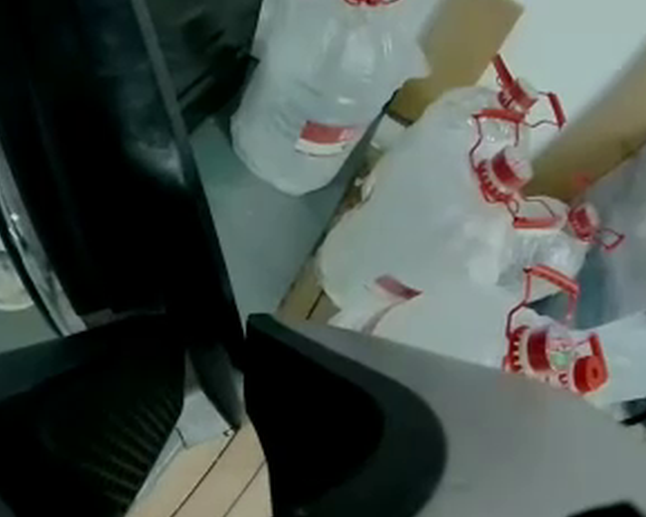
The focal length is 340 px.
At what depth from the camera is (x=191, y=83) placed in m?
0.559

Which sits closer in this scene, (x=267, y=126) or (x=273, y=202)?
(x=267, y=126)

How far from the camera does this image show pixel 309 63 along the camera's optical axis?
495 millimetres

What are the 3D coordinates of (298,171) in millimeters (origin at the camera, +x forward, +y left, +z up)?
(722, 49, 185)

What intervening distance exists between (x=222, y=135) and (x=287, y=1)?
1.244 feet

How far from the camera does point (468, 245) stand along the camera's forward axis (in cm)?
52.3

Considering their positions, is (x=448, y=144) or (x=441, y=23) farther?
(x=441, y=23)

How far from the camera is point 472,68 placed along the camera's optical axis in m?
0.835

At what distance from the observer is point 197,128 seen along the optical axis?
2.433 ft

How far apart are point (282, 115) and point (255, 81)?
11.1 cm

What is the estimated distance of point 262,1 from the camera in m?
0.597

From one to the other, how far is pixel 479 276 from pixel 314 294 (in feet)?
1.279

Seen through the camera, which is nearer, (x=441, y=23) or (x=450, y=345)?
(x=450, y=345)

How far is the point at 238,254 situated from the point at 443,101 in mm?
543

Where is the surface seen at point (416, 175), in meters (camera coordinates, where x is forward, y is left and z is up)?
(0.576, -0.162, 0.132)

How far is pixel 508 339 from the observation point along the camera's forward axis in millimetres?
435

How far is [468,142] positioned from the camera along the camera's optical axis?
514 mm
